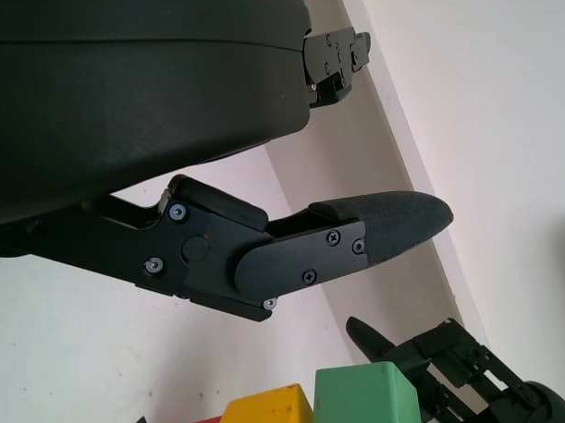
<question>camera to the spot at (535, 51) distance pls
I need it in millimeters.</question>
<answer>496 millimeters from the camera.</answer>
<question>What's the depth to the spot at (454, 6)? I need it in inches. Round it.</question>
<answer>The camera is 19 inches from the spot at (454, 6).</answer>
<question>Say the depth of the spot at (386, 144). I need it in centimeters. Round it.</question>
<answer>About 55 centimeters.</answer>
